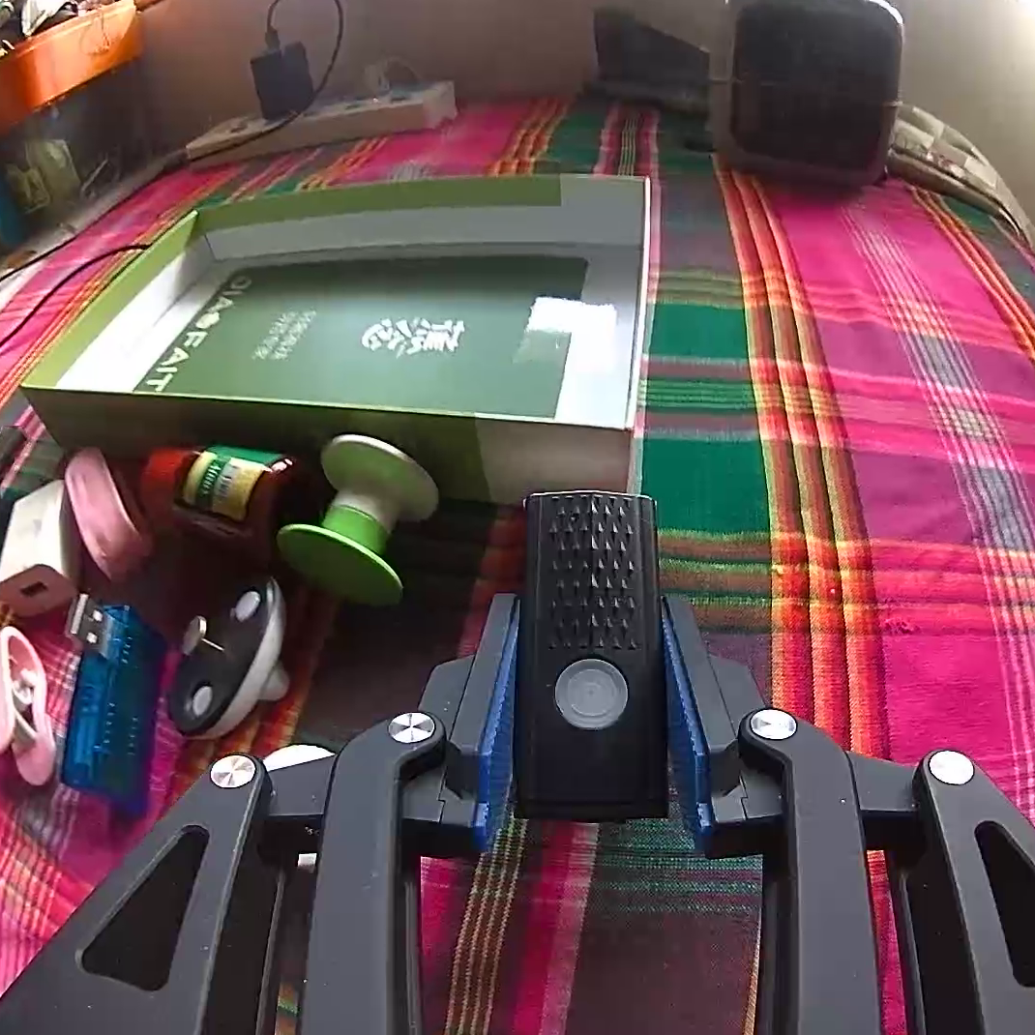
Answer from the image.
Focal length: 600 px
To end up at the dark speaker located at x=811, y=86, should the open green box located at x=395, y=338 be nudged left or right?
right
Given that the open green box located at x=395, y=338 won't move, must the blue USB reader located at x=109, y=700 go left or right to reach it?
right
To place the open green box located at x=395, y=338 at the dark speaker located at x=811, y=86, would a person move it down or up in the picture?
up
